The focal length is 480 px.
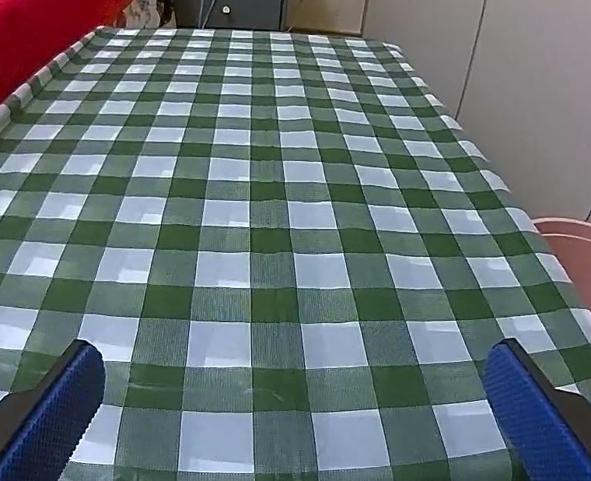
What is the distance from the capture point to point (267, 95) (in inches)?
19.66

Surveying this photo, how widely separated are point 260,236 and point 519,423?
23.7cm

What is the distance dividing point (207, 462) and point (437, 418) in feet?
0.362

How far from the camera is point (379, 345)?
250mm

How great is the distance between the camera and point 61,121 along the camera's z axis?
0.416m

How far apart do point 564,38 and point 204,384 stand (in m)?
0.641

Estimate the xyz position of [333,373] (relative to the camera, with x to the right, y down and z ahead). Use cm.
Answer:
(1.9, 6.7, 23.4)

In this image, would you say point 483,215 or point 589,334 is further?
point 483,215

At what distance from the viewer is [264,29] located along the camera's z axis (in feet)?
4.264

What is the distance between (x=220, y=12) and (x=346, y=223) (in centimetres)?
114.2

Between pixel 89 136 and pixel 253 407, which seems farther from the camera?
pixel 89 136

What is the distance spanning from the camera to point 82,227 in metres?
0.299

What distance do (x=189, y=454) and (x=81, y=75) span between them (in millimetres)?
478

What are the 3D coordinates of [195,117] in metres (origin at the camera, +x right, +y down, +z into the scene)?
(-0.097, -0.119, 0.445)

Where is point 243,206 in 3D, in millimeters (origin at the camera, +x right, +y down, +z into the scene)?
(-37, -24, 337)

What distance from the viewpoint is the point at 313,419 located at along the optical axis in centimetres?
21.2

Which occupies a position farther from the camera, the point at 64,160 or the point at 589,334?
the point at 64,160

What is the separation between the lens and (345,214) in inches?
13.50

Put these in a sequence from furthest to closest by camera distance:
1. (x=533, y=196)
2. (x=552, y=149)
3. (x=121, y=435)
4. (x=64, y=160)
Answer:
1. (x=533, y=196)
2. (x=552, y=149)
3. (x=64, y=160)
4. (x=121, y=435)

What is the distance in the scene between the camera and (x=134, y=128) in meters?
0.416

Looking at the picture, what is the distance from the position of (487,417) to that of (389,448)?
5.6cm

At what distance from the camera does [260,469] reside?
0.189 metres

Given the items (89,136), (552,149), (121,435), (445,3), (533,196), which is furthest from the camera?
(445,3)
